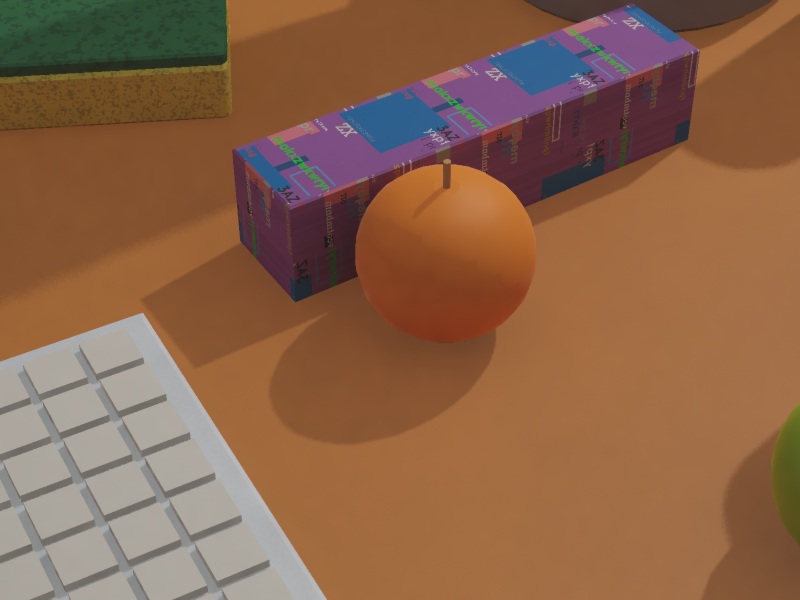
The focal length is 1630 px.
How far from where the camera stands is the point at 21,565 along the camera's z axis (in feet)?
1.509

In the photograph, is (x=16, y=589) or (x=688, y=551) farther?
(x=688, y=551)

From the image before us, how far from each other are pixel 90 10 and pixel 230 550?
279 millimetres

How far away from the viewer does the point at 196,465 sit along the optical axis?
48.8cm

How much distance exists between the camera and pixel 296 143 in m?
0.568

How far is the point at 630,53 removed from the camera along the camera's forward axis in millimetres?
610

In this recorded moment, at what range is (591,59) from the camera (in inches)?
23.89

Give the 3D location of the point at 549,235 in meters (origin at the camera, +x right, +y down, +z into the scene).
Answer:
(0.055, -0.024, 0.596)

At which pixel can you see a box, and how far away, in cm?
(473, 118), 57.9 cm

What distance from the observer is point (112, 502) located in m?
0.477

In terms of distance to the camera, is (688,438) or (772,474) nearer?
(772,474)

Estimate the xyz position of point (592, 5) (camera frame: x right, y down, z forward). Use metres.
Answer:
(0.081, -0.125, 0.691)

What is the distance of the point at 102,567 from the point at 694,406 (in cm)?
19.7

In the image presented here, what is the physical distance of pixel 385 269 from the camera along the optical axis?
1.717 feet

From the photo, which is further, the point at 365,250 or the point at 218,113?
the point at 218,113

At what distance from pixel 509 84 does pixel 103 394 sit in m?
0.189

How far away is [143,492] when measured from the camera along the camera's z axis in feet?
1.576

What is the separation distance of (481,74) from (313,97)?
9.1 cm
